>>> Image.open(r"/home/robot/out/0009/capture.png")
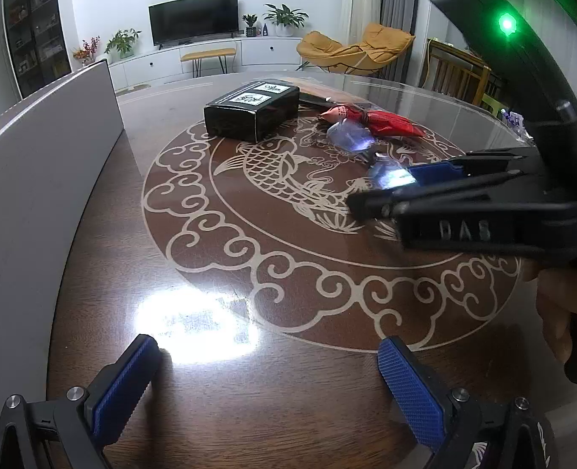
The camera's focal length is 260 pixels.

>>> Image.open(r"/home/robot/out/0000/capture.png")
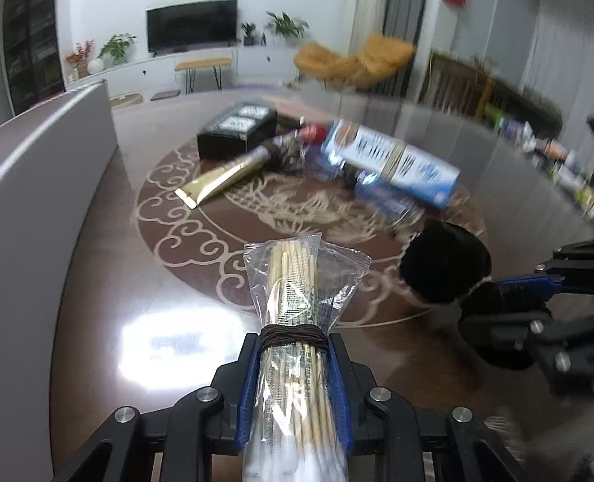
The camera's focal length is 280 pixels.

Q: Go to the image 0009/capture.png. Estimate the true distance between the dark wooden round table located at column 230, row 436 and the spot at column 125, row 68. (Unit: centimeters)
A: 335.2 cm.
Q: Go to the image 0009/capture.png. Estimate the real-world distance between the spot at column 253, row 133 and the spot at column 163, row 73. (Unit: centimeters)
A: 302.2 cm.
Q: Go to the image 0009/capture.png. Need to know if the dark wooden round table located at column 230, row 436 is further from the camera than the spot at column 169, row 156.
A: No.
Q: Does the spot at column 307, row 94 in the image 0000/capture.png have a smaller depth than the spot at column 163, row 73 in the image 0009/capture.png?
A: Yes.
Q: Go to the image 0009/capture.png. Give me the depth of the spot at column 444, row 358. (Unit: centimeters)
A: 12.4 cm.
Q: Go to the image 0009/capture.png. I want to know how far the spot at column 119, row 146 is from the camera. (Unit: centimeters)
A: 26.4 cm.
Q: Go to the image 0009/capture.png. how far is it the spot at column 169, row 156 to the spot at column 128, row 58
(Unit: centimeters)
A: 313.3 cm.
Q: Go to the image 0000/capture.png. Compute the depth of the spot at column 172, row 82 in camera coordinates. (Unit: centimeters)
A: 245.2 cm.
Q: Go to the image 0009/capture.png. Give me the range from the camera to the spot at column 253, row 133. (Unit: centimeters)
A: 25.3 cm.
